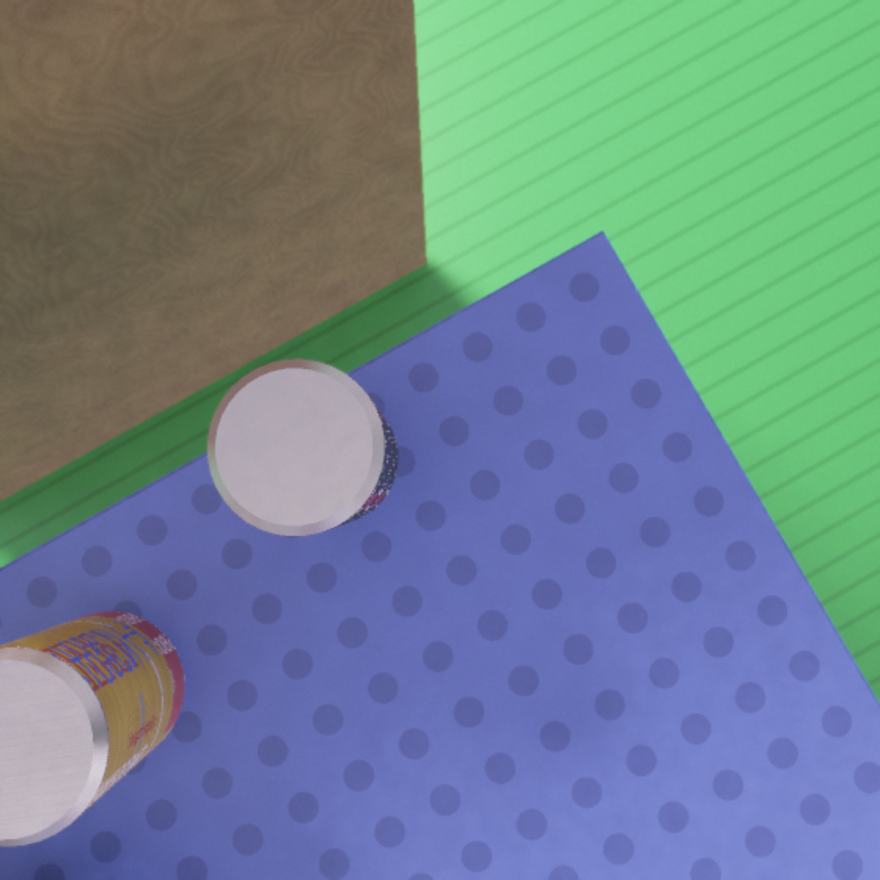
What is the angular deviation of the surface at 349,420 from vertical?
~90 degrees.
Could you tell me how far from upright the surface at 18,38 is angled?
~0 degrees.
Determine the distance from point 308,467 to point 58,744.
~14.0cm.
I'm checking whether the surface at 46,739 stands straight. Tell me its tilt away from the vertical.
~90 degrees.
